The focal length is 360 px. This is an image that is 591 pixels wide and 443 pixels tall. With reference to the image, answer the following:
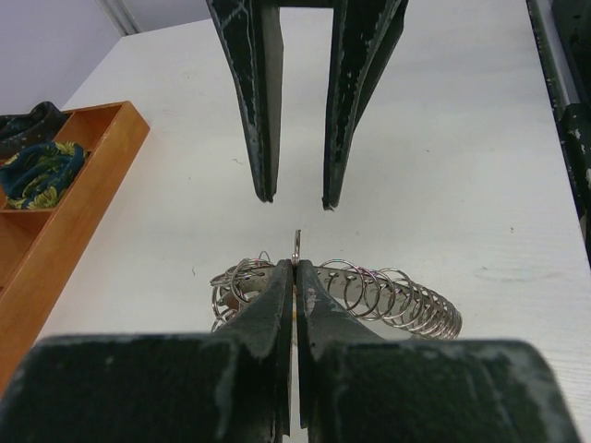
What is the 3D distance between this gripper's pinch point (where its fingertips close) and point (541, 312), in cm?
18.4

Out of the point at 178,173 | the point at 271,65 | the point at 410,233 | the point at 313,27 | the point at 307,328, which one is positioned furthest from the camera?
the point at 313,27

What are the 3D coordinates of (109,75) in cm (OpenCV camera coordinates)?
(-34.0, -25.8, 63.3)

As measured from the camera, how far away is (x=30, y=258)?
32.9 cm

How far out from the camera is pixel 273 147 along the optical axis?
121mm

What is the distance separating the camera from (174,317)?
0.306m

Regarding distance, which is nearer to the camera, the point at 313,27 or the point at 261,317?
the point at 261,317

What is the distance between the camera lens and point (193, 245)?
34.7 centimetres

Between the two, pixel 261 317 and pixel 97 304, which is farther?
pixel 97 304

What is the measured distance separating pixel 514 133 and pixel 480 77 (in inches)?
3.53

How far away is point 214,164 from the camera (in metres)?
0.408

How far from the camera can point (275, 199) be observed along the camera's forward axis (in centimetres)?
35.2

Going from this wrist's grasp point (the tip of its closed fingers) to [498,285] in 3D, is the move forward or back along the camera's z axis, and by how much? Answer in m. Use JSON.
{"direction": "forward", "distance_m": 0.100}

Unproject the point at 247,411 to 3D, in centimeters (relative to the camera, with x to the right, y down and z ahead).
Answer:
(-0.6, 2.2, 4.1)

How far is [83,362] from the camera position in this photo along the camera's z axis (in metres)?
0.032

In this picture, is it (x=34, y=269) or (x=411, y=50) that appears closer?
(x=34, y=269)

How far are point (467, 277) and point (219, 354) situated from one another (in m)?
0.261

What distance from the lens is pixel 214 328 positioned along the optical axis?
289 mm

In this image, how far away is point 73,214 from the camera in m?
0.373

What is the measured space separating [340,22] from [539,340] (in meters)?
0.229

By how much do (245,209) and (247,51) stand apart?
0.262m

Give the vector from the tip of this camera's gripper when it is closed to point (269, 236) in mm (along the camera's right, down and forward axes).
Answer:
(-27, -5, 179)

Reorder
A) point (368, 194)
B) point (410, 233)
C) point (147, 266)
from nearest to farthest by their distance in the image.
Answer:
point (410, 233) < point (368, 194) < point (147, 266)

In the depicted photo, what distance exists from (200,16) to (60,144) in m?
0.446

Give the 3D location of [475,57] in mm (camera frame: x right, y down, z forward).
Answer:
(192, -180, 394)

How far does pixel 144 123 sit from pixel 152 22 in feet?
1.316

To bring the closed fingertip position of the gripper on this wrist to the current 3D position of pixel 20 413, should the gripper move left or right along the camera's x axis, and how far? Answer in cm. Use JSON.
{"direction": "left", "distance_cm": 2.1}
